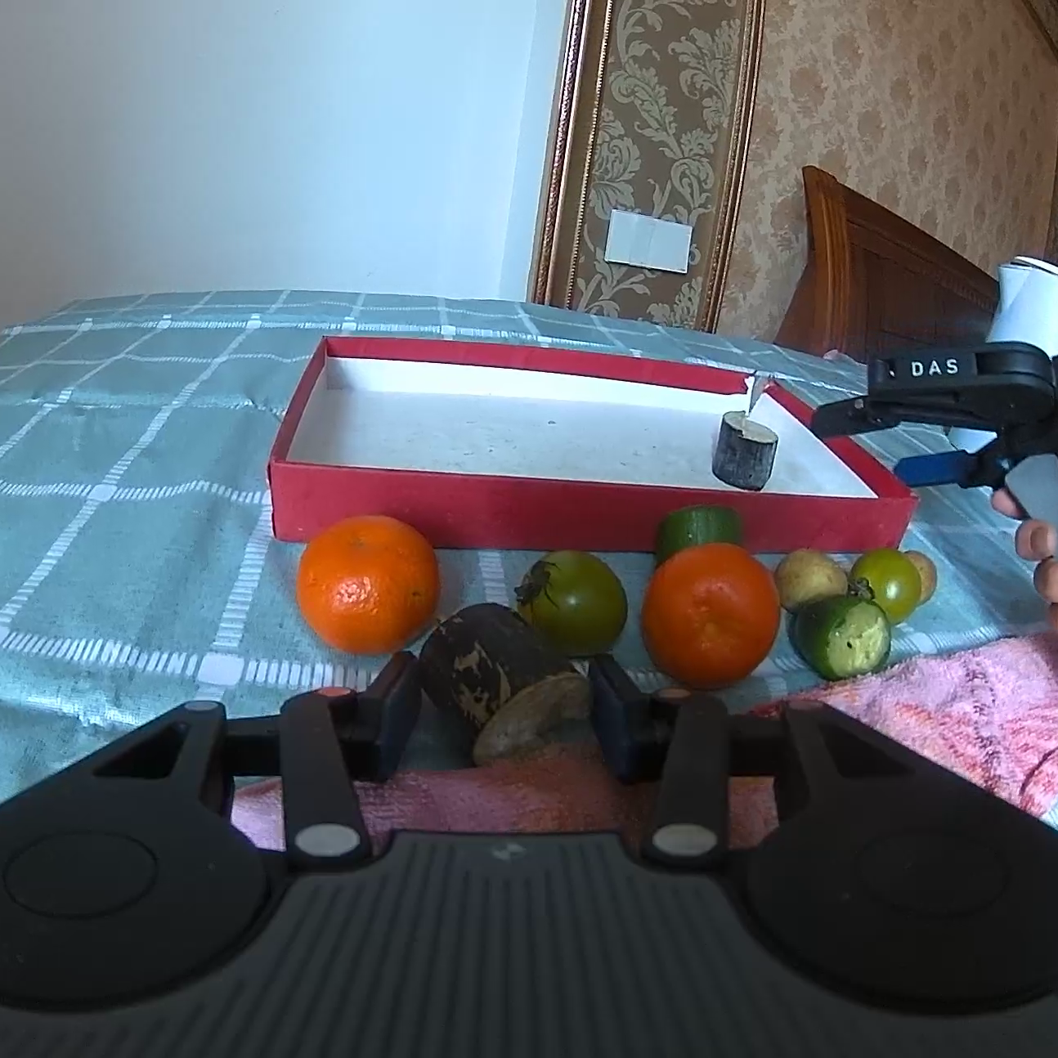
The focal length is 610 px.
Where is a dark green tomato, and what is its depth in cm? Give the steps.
Position in the image: (571, 595)
Edge pixels: (536, 563), (615, 640)
Apparent size = √((615 - 536)² + (640 - 563)²) = 110 px
True size ≈ 3.4 cm
Depth = focal length · true size / apparent size = 610 · 3.4 / 110 = 18.9 cm
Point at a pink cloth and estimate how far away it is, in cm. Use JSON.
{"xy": [993, 702], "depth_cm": 16.4}
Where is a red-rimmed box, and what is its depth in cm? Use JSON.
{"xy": [480, 444], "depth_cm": 32.0}
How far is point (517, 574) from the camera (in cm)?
23.0
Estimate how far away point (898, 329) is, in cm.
123.6
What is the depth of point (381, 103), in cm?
73.9
